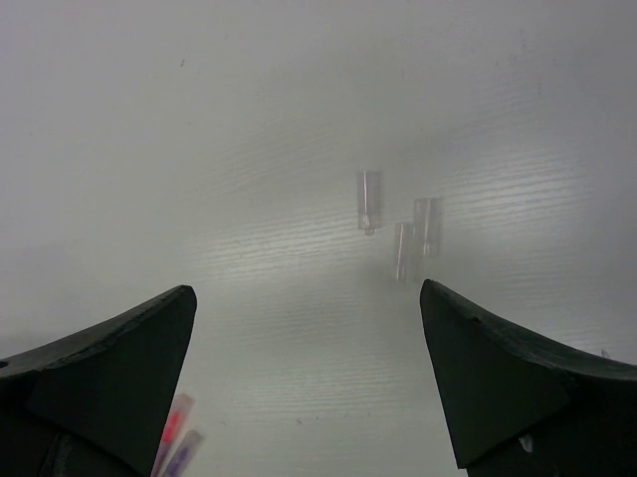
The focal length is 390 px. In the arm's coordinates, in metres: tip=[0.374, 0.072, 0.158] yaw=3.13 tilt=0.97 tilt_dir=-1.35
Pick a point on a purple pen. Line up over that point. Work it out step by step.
Purple pen: at (193, 439)
Spot straight below the gripper: (374, 278)
Offset right in the image ~ -0.153 m
Offset up in the image ~ -0.133 m
Image right, in the arm's axes = (cos(yaw), sin(yaw)) = (cos(3.13), sin(3.13)) = (-1.000, 0.012)
Image up, in the arm's axes = (-sin(yaw), cos(yaw)) = (-0.012, -1.000)
Move = offset right * image right + offset up * image up = -0.153 * (-1.000, 0.012) + (-0.133) * (-0.012, -1.000) = (0.155, 0.131) m
Target = tip + move = (0.374, 0.072) + (0.155, 0.131) = (0.529, 0.203) m
Length of the move = sqrt(0.155**2 + 0.131**2) = 0.203 m
Lined up already (within 0.02 m)? 0.203 >= 0.02, so no
